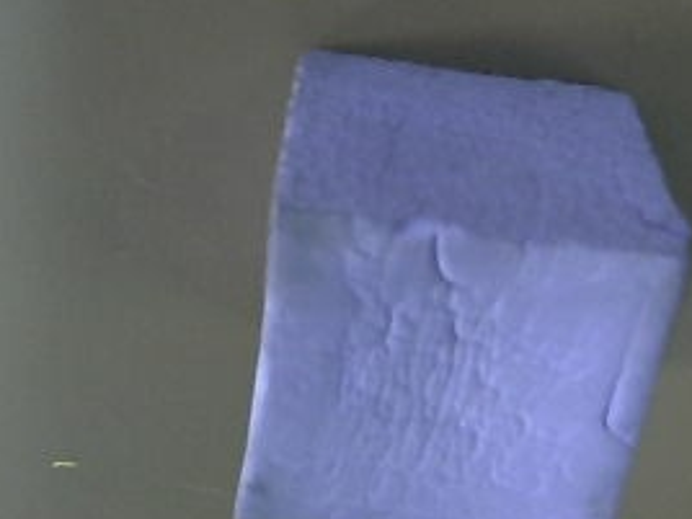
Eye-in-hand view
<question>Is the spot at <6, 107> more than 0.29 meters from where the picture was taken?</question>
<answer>no</answer>
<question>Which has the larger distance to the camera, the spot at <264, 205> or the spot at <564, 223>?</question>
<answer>the spot at <264, 205></answer>
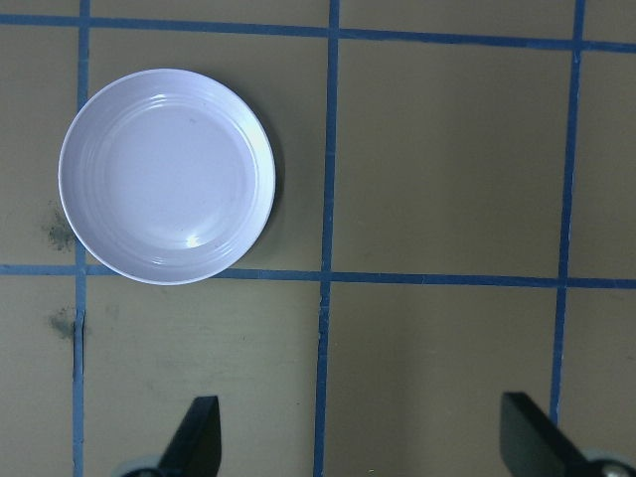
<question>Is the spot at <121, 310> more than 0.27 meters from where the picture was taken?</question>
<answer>yes</answer>
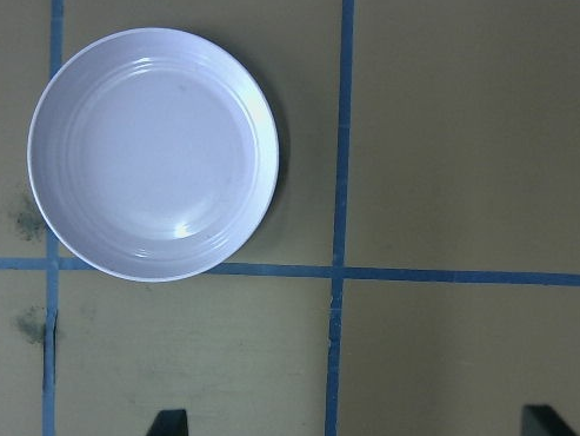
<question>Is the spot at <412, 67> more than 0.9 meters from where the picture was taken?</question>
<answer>no</answer>
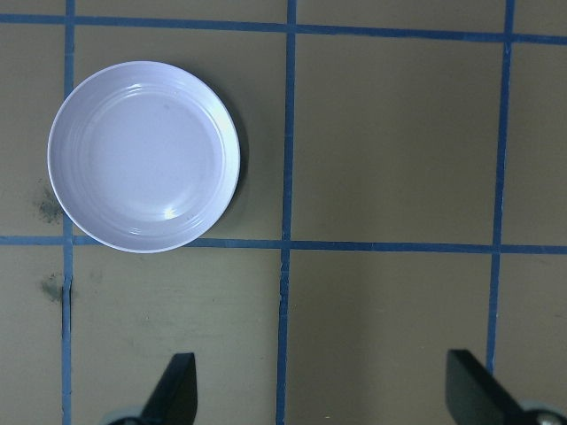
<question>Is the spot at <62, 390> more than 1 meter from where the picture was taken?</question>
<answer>no</answer>
